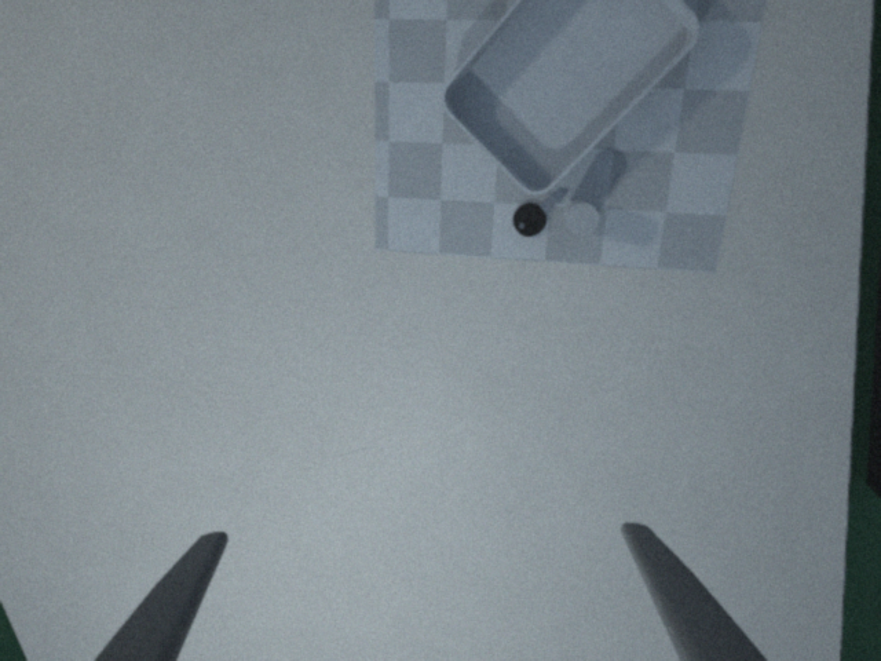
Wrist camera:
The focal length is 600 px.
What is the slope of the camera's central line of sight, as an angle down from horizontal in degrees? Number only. 69
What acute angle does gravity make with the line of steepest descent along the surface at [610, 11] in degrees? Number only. 90
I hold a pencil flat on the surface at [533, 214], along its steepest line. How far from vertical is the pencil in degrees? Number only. 90
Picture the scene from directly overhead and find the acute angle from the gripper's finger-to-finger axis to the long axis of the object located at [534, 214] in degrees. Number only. 59
